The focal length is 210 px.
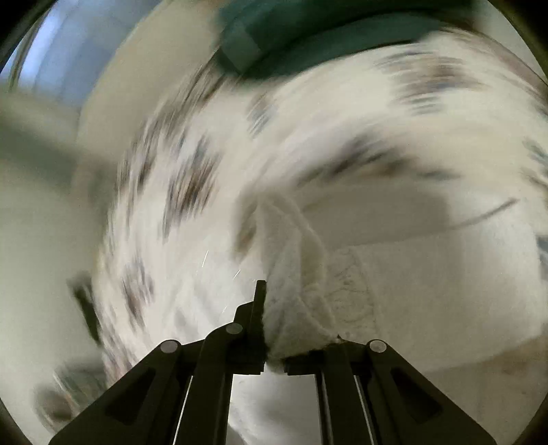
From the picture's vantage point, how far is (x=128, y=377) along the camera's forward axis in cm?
4.6
